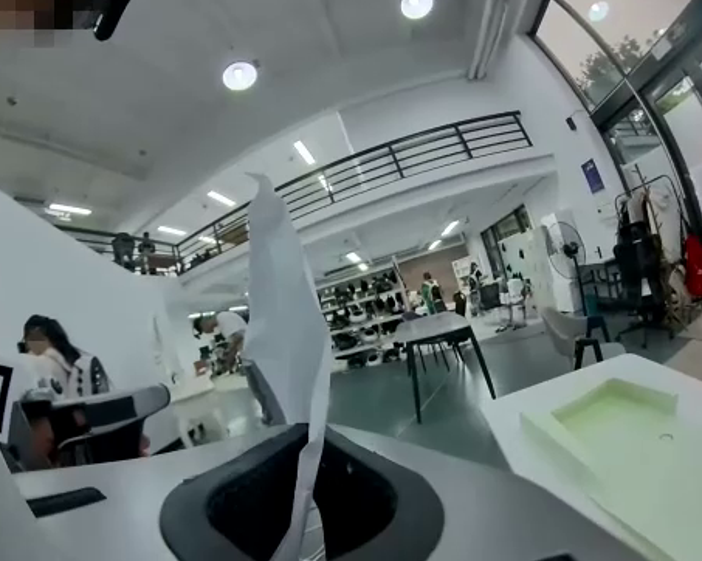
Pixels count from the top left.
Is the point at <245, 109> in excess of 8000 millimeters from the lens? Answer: nope
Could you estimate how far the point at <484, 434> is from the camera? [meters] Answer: It's about 1.341 meters away.
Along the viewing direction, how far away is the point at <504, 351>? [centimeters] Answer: It's about 293.0 centimeters away.
